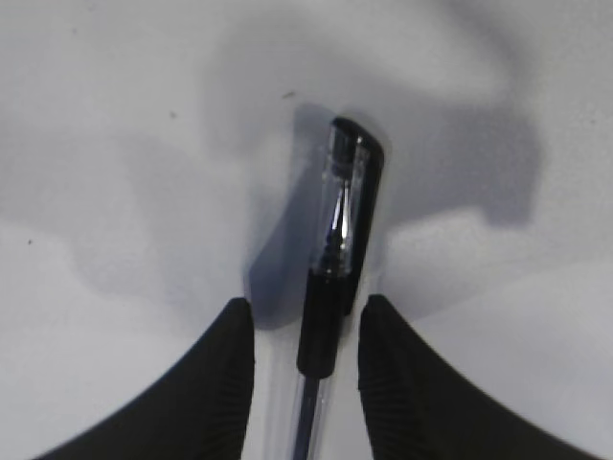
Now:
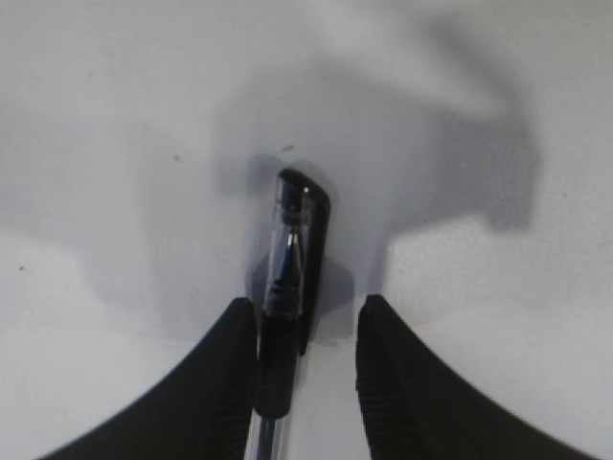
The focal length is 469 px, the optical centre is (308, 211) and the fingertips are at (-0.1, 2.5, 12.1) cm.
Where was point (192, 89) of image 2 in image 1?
[183, 38]
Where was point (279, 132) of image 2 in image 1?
[278, 79]
